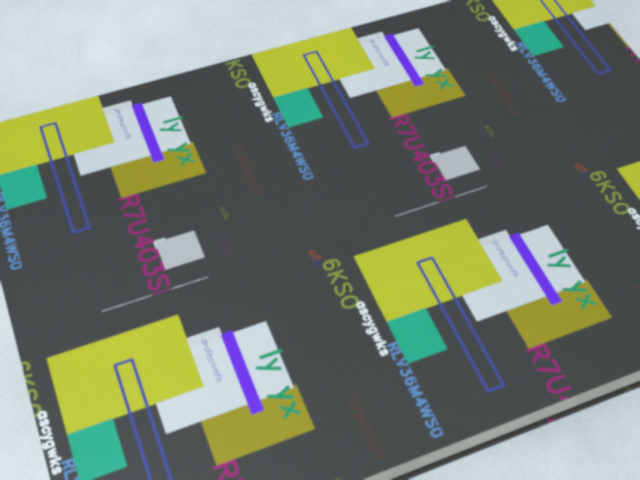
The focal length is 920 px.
Q1. Could you work out the distance between pixel (356, 478) and pixel (351, 333), in metres? Return JSON.
A1. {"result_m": 0.039}

Q2. Could you work out the distance between pixel (463, 43) and pixel (108, 309), in metres? Return JSON.
A2. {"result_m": 0.145}

Q3. Could you work out the distance between pixel (578, 41) and pixel (360, 282), in metres? Return JSON.
A3. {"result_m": 0.121}

Q4. is the camera less than 0.4 m away from pixel (360, 282)
Return JSON.
A4. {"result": true}

Q5. What's the camera's distance to pixel (351, 333), in metres? Return JSON.
A5. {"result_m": 0.241}

Q6. which is nearer, pixel (483, 214) or pixel (356, 478)
Return JSON.
A6. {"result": "pixel (356, 478)"}

Q7. Find the depth of pixel (108, 309). [metres] Return JSON.
A7. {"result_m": 0.244}

Q8. Less than 0.7 m from the camera: is that where pixel (578, 41) is? Return JSON.
A8. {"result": true}

